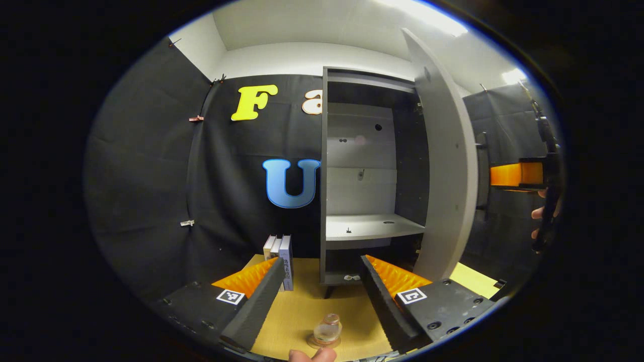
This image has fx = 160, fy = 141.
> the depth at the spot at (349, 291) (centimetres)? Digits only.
52.9
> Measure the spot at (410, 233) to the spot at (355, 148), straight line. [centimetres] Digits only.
47.6
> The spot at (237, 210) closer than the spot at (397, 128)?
Nope.
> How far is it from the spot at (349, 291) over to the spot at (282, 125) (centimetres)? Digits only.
102.1
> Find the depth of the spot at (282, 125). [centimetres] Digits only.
85.8
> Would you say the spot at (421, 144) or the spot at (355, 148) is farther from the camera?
spot at (355, 148)
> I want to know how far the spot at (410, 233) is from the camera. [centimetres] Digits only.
43.9
